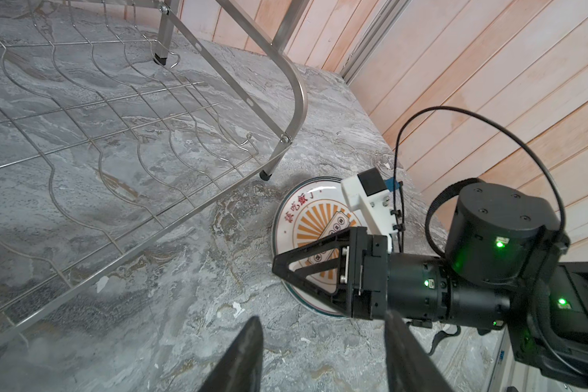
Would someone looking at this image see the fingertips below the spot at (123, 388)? no
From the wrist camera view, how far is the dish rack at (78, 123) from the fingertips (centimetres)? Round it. 33
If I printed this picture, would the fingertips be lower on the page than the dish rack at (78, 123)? yes
